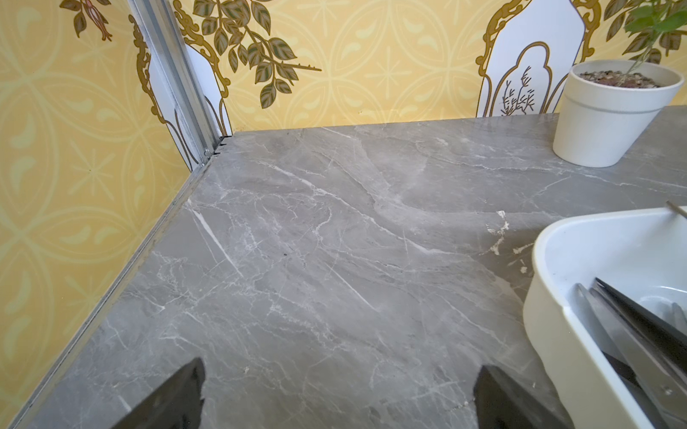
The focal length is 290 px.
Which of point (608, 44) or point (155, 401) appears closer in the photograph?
point (155, 401)

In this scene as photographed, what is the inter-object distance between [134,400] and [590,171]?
482mm

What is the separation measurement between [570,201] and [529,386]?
20.6cm

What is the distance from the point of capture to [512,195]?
0.318 m

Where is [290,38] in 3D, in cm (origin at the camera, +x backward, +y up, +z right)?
(-42.4, 24.2, -7.9)

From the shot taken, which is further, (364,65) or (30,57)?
(364,65)

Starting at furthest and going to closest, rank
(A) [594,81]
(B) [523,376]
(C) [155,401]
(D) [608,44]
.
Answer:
(D) [608,44]
(A) [594,81]
(B) [523,376]
(C) [155,401]

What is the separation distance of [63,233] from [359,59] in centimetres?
41.7

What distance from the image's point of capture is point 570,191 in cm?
31.6

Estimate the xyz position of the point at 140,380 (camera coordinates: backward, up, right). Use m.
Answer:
(-0.202, -0.114, -0.149)

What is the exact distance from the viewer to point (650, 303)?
21.0 centimetres

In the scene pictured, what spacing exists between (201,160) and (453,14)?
44.9cm

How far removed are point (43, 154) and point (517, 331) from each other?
1.410ft

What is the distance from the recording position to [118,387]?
0.657ft

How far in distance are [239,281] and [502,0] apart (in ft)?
1.546

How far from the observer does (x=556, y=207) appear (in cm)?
30.0

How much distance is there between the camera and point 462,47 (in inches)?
16.86

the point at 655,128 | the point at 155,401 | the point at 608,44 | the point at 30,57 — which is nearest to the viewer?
the point at 155,401

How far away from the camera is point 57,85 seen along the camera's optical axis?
27.4cm

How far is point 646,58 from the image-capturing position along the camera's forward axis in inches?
16.18

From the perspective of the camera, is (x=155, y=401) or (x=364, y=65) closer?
(x=155, y=401)

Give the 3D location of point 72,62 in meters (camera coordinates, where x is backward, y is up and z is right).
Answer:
(-0.290, 0.147, -0.281)

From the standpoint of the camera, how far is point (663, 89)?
0.276m
